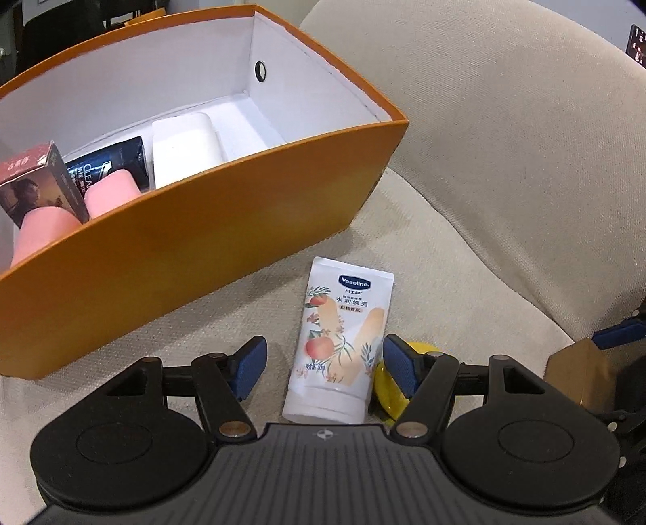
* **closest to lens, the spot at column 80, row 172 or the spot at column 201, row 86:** The spot at column 80, row 172
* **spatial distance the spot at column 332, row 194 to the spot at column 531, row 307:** 0.21 m
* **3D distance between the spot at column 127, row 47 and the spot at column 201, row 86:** 0.10 m
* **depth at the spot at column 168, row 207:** 0.10 m
